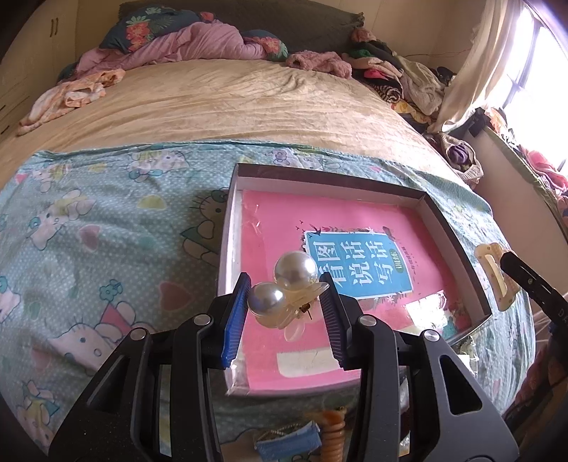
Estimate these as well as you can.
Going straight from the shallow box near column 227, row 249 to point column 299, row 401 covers five inches.
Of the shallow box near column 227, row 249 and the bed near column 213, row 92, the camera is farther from the bed.
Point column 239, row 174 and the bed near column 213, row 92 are seventeen inches apart.
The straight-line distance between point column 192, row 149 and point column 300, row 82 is twenty-six inches.
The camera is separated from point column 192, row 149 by twelve inches.
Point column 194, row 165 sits eleven inches from the camera.
